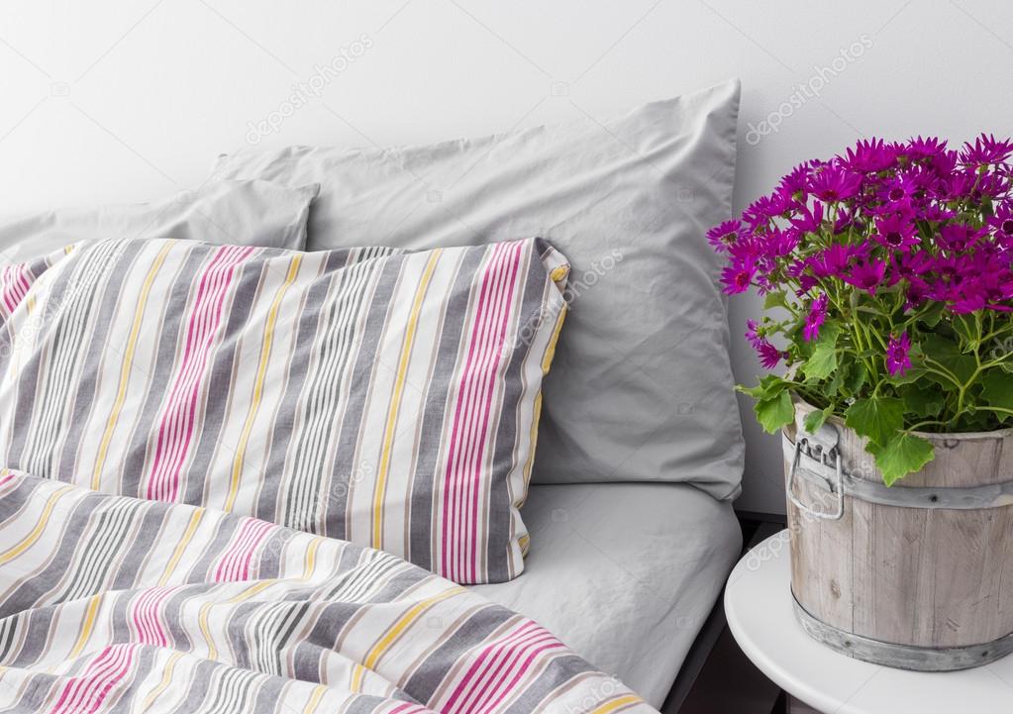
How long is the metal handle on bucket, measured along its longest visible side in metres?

0.10

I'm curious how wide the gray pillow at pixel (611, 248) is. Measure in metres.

0.70

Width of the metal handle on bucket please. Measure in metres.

0.05

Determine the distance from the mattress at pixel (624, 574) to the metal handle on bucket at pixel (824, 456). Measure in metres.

0.31

